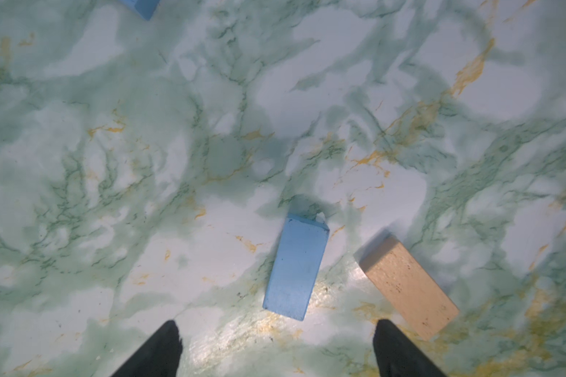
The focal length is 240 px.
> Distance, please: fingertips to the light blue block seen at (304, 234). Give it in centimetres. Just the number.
6.7
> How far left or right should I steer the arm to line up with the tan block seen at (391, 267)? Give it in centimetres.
right 7.5
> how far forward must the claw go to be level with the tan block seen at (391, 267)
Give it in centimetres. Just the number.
5.6
